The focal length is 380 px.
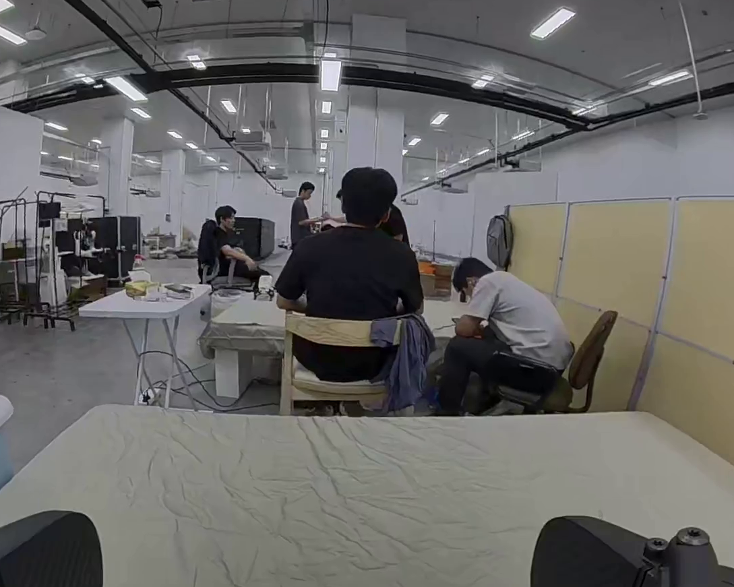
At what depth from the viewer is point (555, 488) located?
0.767 m

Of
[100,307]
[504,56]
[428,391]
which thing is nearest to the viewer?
[100,307]

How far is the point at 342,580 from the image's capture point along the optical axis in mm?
495

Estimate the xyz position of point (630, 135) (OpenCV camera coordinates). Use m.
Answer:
(4.977, -3.020, 5.801)

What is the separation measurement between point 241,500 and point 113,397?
188.1 cm

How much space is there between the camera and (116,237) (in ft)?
17.902

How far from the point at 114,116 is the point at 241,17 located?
3.242 m

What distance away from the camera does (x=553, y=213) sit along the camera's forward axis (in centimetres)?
266.8

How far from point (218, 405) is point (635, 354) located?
235.0 cm

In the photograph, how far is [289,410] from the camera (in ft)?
4.816

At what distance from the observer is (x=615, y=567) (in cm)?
6.4

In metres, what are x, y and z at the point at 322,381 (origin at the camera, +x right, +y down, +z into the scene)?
(-0.172, 0.344, 1.470)

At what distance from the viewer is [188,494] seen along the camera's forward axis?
64.3cm

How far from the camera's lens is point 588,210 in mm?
2262

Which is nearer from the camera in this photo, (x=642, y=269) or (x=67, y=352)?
(x=642, y=269)

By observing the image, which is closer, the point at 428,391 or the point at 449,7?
the point at 428,391

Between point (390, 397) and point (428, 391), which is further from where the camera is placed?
point (428, 391)

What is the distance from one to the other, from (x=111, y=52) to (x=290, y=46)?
3203mm

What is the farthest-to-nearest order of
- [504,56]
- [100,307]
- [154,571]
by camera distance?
[504,56]
[100,307]
[154,571]

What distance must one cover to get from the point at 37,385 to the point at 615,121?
341.47 inches

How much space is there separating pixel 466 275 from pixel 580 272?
2.897ft

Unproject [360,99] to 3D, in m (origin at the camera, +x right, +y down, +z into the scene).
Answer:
(-0.034, -3.489, 6.373)

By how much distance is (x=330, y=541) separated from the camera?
1.912 ft
